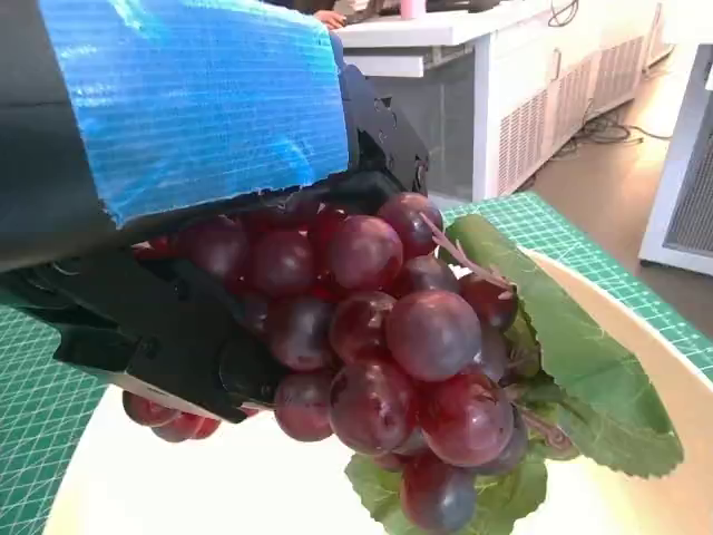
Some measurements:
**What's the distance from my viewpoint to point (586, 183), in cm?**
202cm or so.

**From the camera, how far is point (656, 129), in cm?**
About 245cm.

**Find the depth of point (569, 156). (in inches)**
About 91in from the camera.

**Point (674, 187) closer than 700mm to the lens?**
no

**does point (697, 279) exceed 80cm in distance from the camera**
yes

